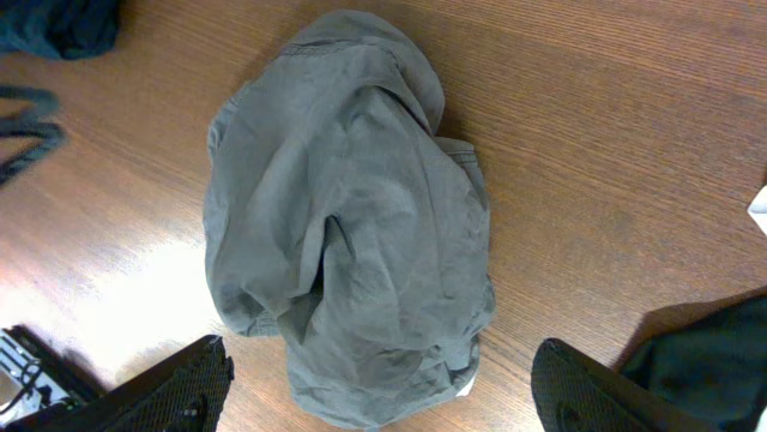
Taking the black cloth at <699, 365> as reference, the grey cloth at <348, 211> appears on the left side in the photo.
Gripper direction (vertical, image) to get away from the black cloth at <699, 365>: up.
